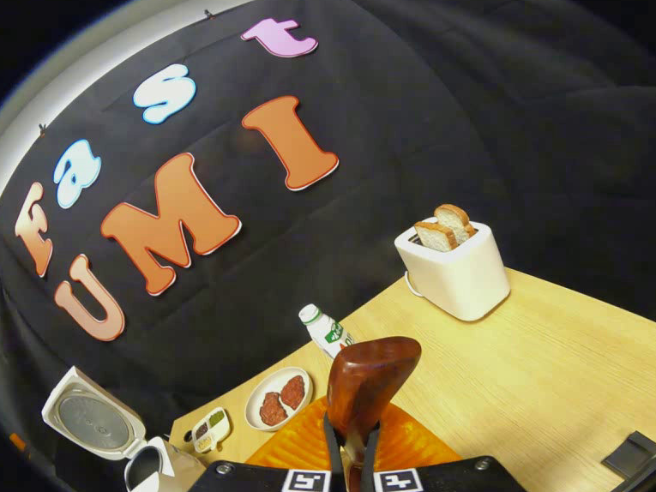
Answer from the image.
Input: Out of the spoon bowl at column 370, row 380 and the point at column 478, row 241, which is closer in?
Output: the spoon bowl at column 370, row 380
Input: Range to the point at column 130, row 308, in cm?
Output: about 69.3 cm
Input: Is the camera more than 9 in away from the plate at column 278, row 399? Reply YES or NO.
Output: YES
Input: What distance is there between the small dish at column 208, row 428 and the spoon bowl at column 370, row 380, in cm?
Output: about 77.1 cm
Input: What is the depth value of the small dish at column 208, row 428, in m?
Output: about 0.539 m
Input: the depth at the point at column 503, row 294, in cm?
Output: about 38.6 cm
